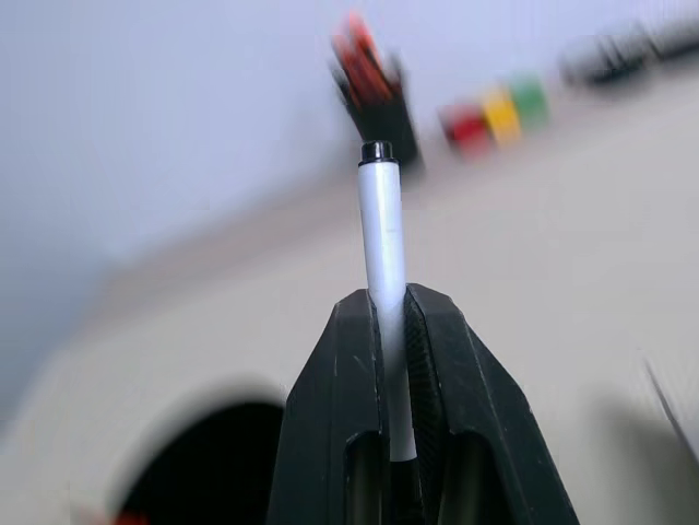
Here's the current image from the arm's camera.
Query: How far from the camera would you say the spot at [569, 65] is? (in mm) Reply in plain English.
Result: From where the picture was taken, the spot at [569, 65] is about 635 mm away.
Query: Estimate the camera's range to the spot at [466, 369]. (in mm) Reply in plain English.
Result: From the viewpoint of this photo, the spot at [466, 369] is 67 mm away.
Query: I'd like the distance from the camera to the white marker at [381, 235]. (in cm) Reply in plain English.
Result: Looking through the camera, the white marker at [381, 235] is about 9.7 cm away.
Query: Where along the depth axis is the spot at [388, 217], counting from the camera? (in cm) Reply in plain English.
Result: Seen from the camera, the spot at [388, 217] lies at a depth of 9.8 cm.
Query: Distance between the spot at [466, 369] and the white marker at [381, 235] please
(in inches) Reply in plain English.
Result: As the crow flies, the spot at [466, 369] to the white marker at [381, 235] is 1.5 in.
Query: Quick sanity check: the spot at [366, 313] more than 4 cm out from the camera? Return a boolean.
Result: True
